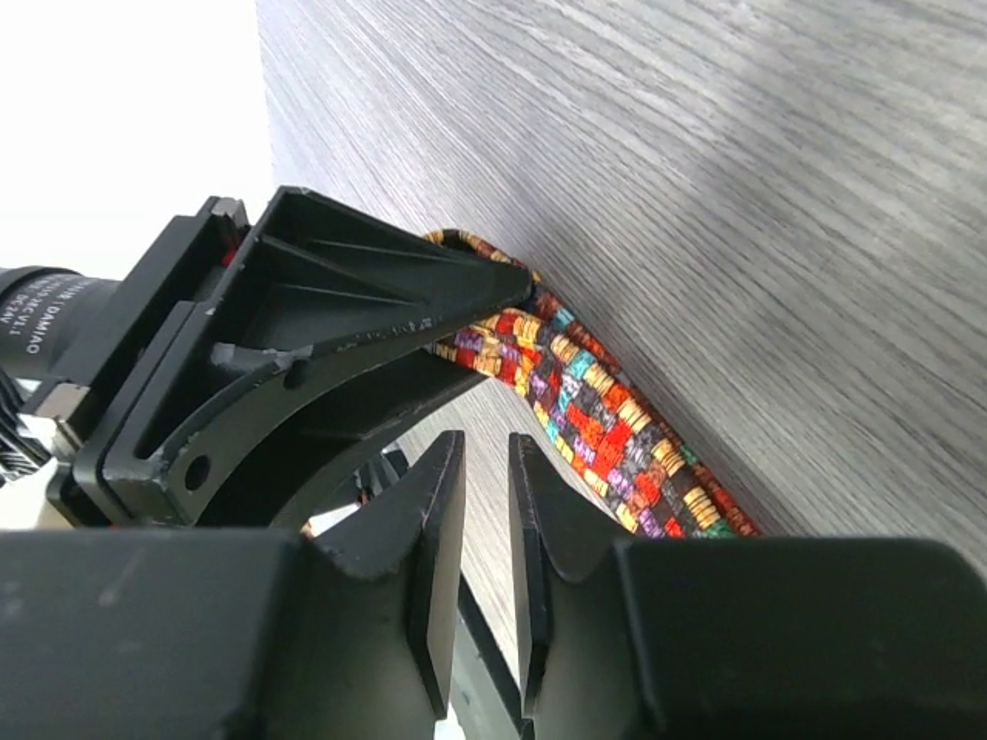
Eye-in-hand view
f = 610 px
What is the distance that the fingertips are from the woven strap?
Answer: around 3.3 centimeters
